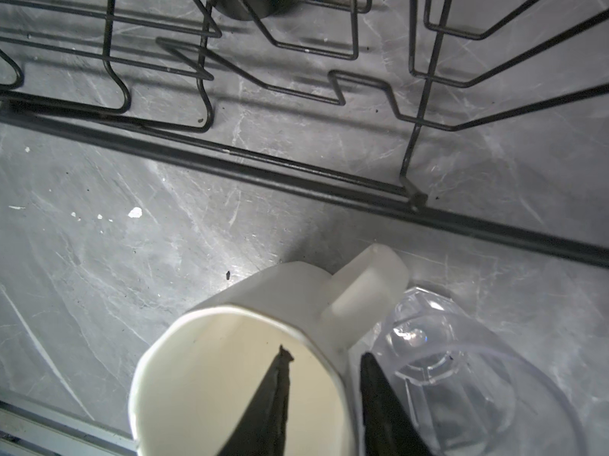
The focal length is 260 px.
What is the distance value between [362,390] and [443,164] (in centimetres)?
14.3

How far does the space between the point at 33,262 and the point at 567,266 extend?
1.418ft

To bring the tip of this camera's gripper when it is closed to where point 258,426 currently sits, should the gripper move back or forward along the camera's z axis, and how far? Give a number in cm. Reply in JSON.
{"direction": "back", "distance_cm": 3.2}

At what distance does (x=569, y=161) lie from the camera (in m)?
0.149

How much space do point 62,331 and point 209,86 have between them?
9.87 inches

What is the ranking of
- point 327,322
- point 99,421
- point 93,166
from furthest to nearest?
point 99,421
point 93,166
point 327,322

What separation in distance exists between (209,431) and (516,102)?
9.58 inches

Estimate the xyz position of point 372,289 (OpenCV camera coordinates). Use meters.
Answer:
(0.024, 0.020, 0.087)

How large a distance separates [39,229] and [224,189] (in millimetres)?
185

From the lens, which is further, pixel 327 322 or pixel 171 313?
pixel 171 313

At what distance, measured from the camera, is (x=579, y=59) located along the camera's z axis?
142 millimetres

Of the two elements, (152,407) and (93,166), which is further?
(93,166)

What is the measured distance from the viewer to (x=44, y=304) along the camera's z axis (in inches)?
10.17

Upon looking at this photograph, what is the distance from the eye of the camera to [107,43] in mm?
213

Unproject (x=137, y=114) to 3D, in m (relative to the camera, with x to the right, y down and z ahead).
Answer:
(-0.134, -0.086, 0.215)

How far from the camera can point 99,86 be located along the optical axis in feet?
0.723

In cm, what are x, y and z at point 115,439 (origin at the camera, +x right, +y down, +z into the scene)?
(-17.2, 18.0, 25.3)

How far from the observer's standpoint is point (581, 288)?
0.155 m

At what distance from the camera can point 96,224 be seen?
23.6cm

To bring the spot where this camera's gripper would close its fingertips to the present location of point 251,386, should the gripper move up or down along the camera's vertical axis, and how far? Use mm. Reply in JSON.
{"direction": "down", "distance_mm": 39}

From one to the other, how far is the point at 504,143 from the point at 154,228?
26.8 centimetres

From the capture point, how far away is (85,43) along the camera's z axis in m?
0.218

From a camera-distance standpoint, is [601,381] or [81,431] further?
[81,431]

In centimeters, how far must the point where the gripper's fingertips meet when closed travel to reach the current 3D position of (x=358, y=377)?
7.9

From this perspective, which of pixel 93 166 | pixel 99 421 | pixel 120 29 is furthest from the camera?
pixel 99 421

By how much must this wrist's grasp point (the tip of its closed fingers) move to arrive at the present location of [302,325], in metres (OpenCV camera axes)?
(-0.006, -0.017, -0.008)

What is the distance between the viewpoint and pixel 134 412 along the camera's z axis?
100 millimetres
